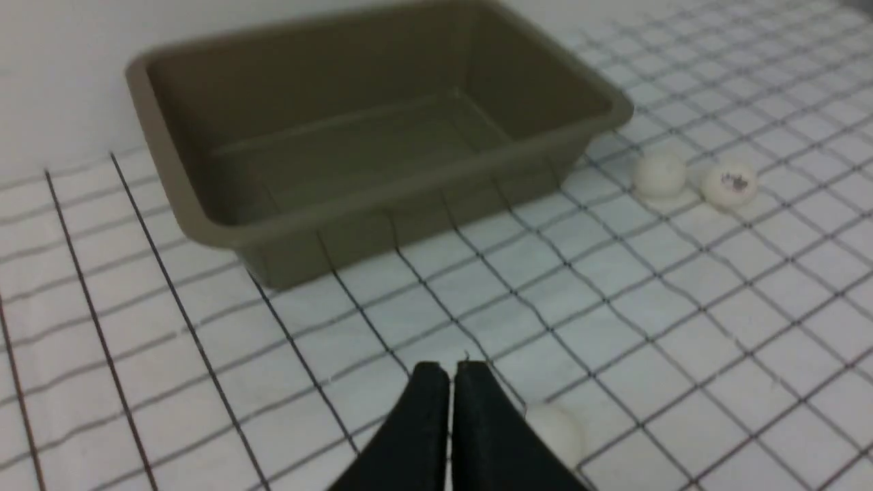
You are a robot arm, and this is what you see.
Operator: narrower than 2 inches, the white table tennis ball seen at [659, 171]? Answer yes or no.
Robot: yes
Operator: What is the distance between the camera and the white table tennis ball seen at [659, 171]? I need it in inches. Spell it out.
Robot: twenty inches
